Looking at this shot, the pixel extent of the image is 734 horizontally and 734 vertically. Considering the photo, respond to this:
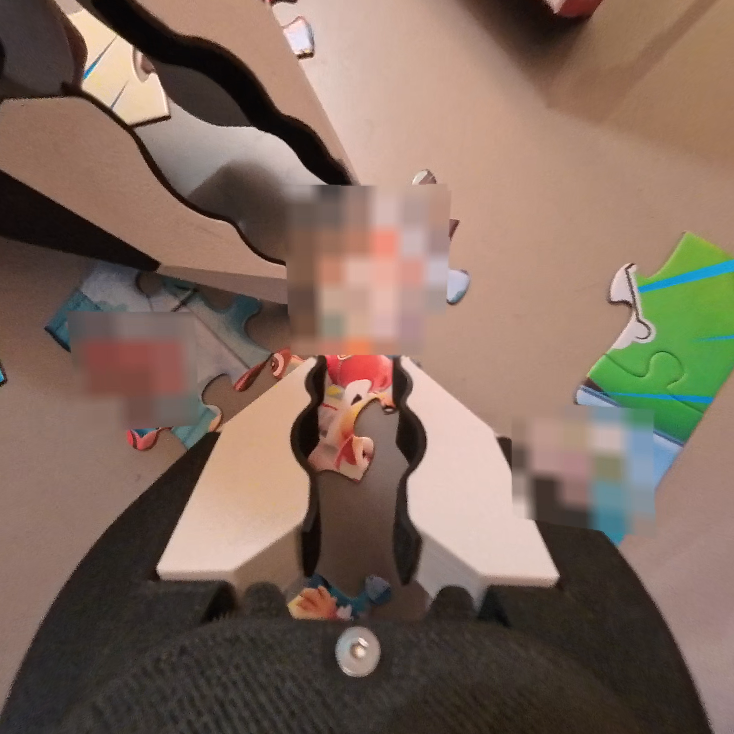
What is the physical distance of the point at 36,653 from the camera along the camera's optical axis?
0.049m

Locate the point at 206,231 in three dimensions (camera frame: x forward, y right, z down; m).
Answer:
(0.115, -0.049, -0.040)

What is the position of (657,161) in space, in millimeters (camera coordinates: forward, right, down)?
(162, 118, -82)

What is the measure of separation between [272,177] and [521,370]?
13.6 cm

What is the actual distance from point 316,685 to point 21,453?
194mm

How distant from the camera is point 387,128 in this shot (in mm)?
169

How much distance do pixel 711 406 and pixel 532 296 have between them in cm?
8.3

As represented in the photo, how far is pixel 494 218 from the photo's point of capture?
0.163m

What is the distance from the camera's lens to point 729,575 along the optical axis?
5.74 inches

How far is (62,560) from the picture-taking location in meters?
0.160

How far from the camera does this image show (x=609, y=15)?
16.7cm

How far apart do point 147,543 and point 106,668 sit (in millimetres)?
20

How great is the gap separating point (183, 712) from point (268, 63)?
151mm

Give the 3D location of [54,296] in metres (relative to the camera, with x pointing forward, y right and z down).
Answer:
(0.170, -0.142, -0.031)

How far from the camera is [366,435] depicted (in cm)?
15.9

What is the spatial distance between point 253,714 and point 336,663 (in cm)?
1.1

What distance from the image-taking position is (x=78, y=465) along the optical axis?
0.163 meters

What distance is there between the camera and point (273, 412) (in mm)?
100
